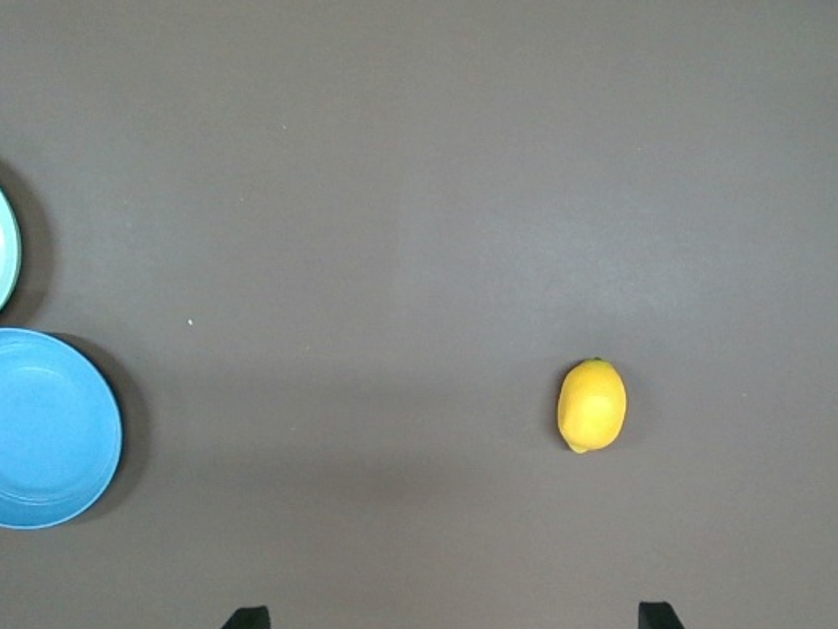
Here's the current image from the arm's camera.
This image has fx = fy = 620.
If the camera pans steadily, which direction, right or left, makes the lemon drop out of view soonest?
left
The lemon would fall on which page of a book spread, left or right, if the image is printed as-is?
right
